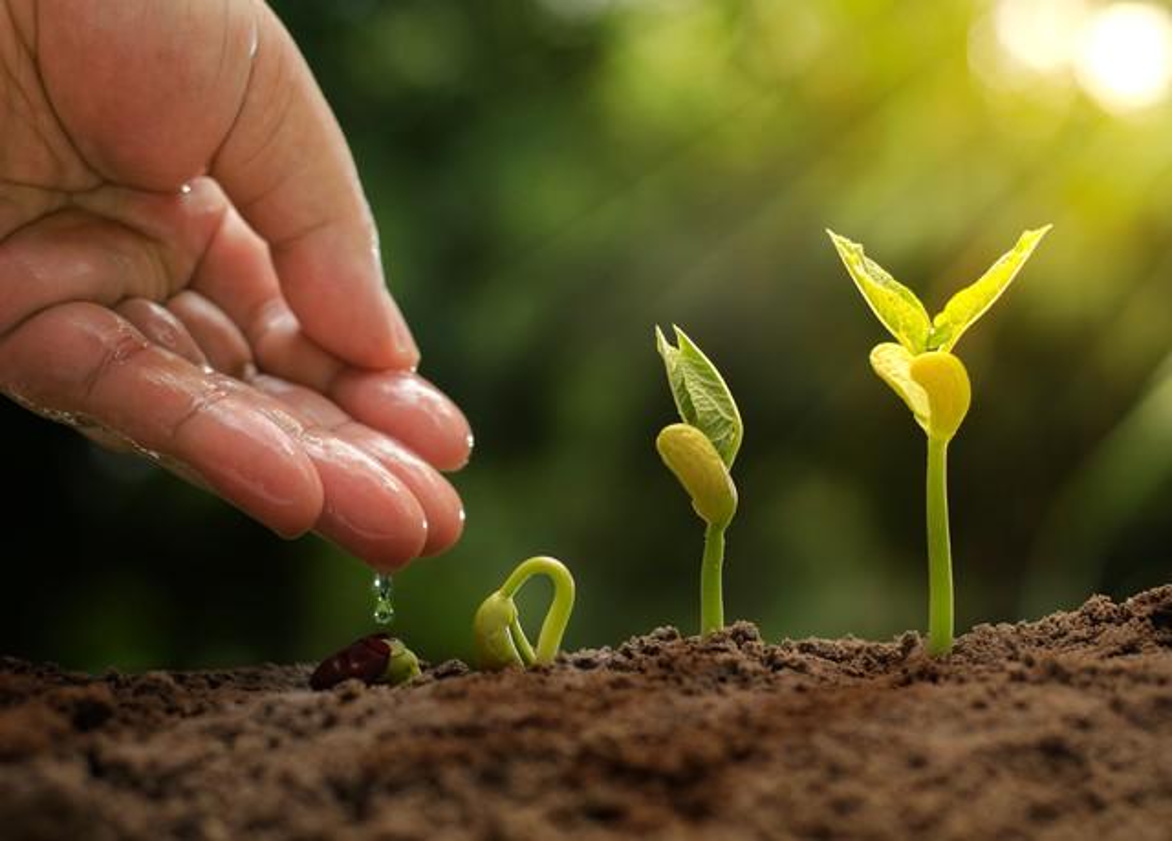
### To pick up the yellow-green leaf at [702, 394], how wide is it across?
0.010 m

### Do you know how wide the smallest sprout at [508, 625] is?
0.015 m

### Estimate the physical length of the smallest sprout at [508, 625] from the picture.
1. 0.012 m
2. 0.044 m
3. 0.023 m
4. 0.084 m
3

